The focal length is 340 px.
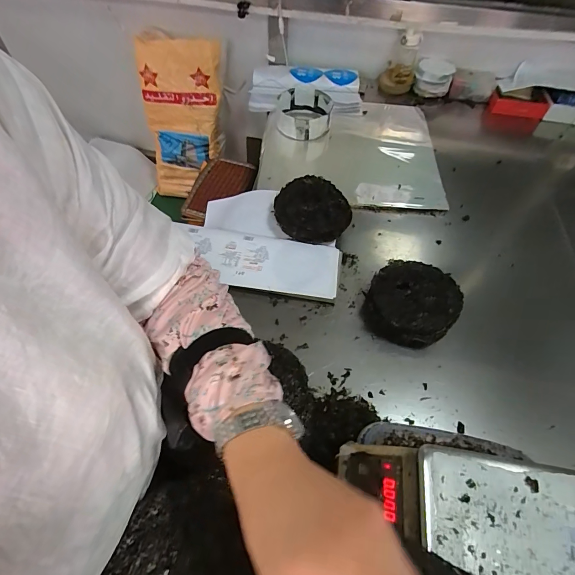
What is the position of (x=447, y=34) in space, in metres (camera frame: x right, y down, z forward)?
(0.593, -0.937, 1.277)

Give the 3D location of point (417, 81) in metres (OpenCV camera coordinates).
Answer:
(0.526, -0.833, 1.390)

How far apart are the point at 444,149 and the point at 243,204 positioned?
125.5cm

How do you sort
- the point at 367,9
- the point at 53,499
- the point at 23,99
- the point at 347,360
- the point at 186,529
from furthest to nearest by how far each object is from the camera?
the point at 367,9
the point at 347,360
the point at 186,529
the point at 53,499
the point at 23,99

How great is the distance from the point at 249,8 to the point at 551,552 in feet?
5.343

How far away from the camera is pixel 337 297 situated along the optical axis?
0.923m

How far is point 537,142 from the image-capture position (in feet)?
5.146

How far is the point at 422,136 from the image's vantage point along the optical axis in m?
1.461

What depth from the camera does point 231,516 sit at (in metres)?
0.366

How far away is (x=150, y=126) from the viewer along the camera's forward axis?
166.5 cm

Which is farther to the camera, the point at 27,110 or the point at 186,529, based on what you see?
the point at 186,529

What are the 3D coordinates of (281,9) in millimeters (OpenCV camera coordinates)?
(-21, -1018, 1264)

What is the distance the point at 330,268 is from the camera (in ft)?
2.988

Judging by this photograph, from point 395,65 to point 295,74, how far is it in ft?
1.334

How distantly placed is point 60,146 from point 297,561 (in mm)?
272

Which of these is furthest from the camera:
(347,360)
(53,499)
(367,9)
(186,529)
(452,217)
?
(367,9)

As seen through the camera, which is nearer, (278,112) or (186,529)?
(186,529)

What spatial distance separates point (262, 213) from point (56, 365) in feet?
2.992

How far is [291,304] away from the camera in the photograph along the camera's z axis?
912mm

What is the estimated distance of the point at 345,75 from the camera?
4.522 ft

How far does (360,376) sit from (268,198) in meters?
0.588

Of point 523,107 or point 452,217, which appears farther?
point 523,107

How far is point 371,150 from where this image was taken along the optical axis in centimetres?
127.2
